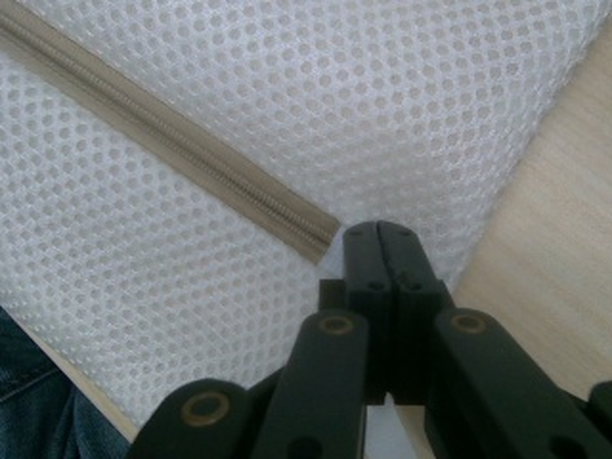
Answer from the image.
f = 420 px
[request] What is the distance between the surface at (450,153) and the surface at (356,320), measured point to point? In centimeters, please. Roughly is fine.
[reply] 6 centimeters
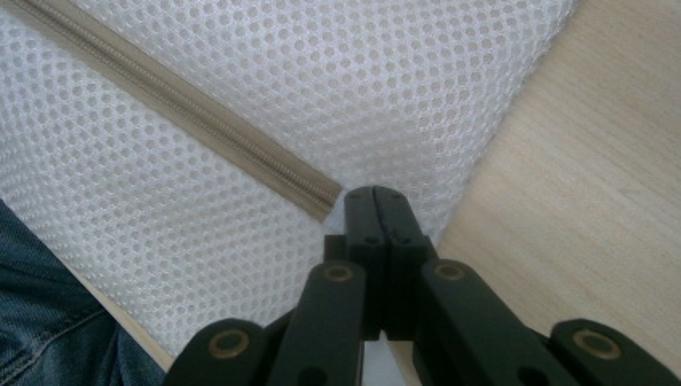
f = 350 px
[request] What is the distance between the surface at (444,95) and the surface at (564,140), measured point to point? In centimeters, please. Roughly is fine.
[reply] 4 centimeters
